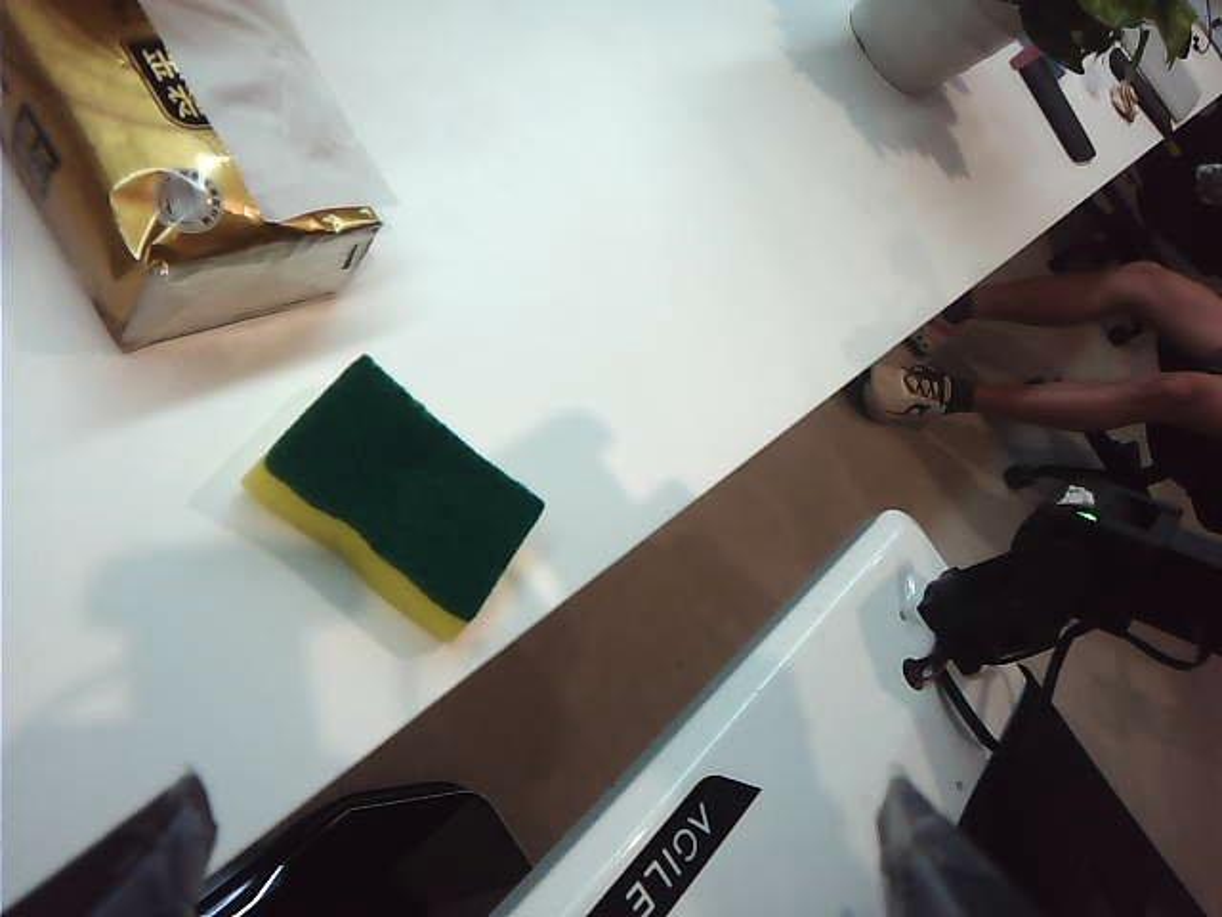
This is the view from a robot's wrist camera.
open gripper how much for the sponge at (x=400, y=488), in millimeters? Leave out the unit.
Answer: 68
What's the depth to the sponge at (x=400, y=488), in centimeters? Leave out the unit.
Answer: 35.0
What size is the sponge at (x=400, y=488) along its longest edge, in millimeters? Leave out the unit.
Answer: 100
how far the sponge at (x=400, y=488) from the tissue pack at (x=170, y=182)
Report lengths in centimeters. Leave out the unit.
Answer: 13.6
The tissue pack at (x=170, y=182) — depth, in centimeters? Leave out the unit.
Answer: 30.5
